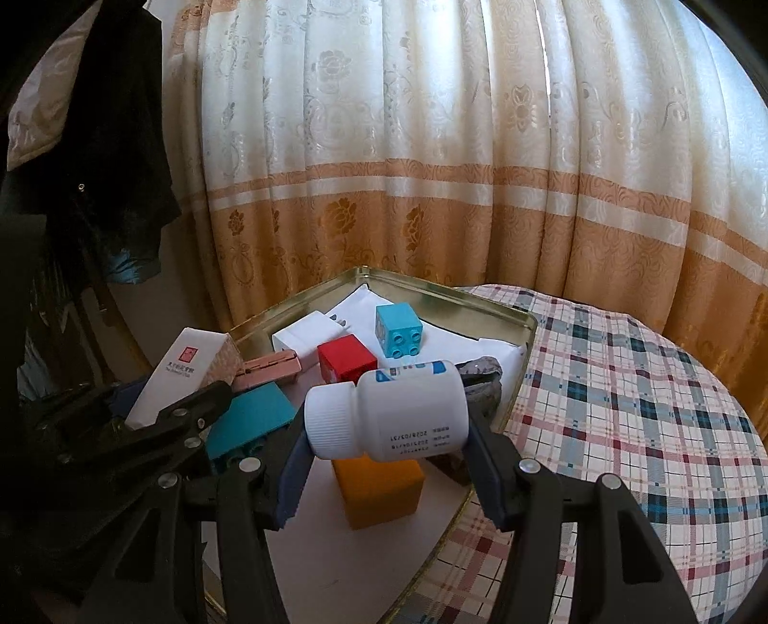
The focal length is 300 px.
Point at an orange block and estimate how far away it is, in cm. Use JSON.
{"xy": [377, 490], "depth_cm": 11.6}
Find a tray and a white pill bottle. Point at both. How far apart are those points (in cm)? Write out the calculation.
Tray: pixel (468, 315), depth ≈ 28.1 cm
White pill bottle: pixel (406, 412), depth ≈ 9.3 cm
Difference in the image plane ≈ 8.4 cm
Depth difference = 28.1 − 9.3 = 18.8 cm
Total distance = √(difference in the image plane² + depth difference²) = √(8.4² + 18.8²) = 20.6 cm
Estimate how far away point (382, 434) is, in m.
0.092
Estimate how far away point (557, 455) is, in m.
0.172
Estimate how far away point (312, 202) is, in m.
0.559
